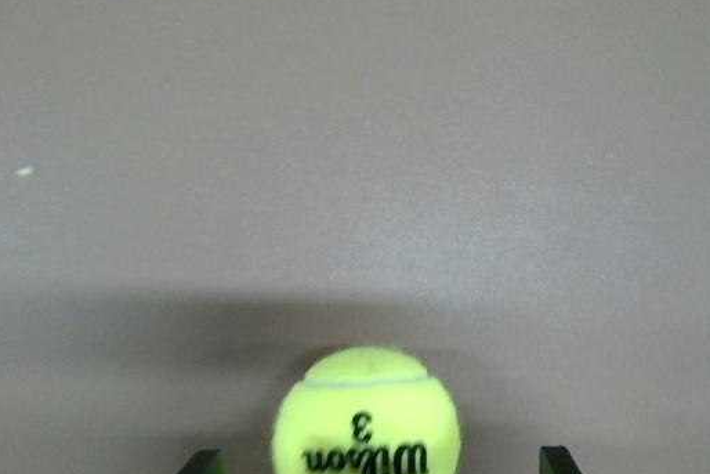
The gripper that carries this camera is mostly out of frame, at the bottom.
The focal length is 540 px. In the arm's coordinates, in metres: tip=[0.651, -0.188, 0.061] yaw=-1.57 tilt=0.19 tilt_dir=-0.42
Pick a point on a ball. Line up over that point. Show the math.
Ball: at (368, 444)
Where the gripper would land: (383, 460)
Offset right in the picture ≈ -0.005 m
Offset up in the picture ≈ 0.005 m
Picture right, in the arm's axes = (cos(yaw), sin(yaw)) = (cos(-1.57), sin(-1.57)) = (0.001, -1.000)
Picture up, in the arm's axes = (-sin(yaw), cos(yaw)) = (1.000, 0.001)
Move = offset right × picture right + offset up × picture up = -0.005 × (0.001, -1.000) + 0.005 × (1.000, 0.001) = (0.005, 0.005) m
New position = tip + move = (0.651, -0.188) + (0.005, 0.005) = (0.656, -0.183) m
Distance to move = √(0.005² + 0.005²) = 0.007 m
Lined up to begin with (within 0.02 m)? 0.007 < 0.02, so yes
